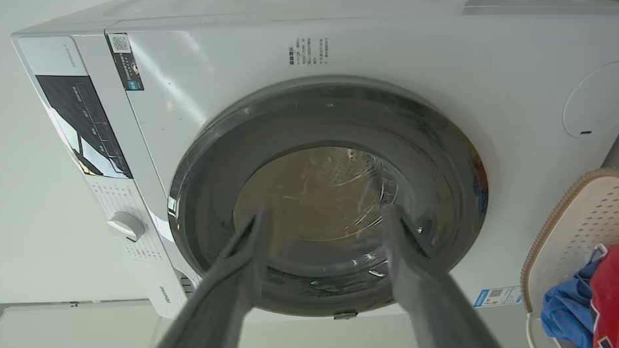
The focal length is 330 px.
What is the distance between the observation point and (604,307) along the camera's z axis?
0.379 meters

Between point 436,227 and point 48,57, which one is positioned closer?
point 48,57

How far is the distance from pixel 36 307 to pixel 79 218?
44.66 inches

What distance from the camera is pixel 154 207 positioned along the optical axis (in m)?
0.523

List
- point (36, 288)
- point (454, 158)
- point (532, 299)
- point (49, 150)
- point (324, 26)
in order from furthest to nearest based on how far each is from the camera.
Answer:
1. point (36, 288)
2. point (49, 150)
3. point (532, 299)
4. point (454, 158)
5. point (324, 26)

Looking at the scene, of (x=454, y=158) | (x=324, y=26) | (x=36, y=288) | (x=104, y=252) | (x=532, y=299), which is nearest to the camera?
(x=324, y=26)

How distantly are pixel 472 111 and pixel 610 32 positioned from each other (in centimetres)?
18.6

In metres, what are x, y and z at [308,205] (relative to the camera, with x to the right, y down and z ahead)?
(-0.004, 0.057, 0.576)

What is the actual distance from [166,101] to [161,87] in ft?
0.060

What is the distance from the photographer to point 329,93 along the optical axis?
1.225ft

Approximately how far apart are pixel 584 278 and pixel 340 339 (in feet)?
3.766

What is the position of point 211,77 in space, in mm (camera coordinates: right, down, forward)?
(-118, -114, 402)

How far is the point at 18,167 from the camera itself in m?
1.385

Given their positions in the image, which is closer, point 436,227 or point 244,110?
point 244,110

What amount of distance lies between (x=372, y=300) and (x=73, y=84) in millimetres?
589

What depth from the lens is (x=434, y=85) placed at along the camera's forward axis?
1.362 ft

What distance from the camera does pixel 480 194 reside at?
466 mm

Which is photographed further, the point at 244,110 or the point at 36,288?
the point at 36,288

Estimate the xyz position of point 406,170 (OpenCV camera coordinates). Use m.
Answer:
(0.138, -0.005, 0.466)

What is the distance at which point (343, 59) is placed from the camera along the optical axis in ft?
1.292

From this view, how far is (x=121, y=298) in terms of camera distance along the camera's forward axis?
2.078 m

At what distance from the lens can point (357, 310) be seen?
0.643 metres

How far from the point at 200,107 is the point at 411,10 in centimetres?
28.3
